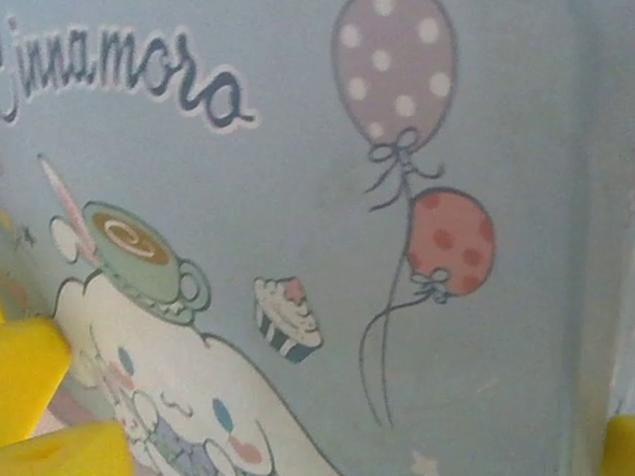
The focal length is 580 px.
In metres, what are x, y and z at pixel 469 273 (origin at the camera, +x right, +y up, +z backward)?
(0.018, -0.004, -0.069)

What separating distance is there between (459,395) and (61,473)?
0.172 feet

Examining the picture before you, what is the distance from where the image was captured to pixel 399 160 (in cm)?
6.8

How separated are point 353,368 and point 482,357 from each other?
2.1 cm

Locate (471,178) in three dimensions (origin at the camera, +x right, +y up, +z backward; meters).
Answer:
(0.017, 0.007, -0.063)

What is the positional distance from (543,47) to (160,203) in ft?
0.231

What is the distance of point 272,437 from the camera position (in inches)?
4.21

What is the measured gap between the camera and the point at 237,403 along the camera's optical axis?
0.361ft

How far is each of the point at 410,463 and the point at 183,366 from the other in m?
0.053

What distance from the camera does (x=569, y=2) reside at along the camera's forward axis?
5.1 cm

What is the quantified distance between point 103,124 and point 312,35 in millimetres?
52

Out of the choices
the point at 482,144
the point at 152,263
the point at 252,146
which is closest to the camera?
the point at 482,144

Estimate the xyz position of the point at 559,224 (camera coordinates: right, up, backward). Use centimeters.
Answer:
(2.6, 0.1, -6.0)

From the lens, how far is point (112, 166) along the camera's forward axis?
10.8 cm

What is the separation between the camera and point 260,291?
94 mm

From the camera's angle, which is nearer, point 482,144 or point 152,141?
point 482,144

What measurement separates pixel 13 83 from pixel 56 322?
6.5 centimetres

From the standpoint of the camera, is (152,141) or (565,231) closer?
(565,231)

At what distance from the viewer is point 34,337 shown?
14.7cm

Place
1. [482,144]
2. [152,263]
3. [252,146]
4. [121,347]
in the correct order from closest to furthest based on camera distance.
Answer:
1. [482,144]
2. [252,146]
3. [152,263]
4. [121,347]

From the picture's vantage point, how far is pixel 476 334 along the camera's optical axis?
72mm

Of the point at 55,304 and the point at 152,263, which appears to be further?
the point at 55,304

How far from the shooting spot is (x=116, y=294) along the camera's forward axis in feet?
0.411
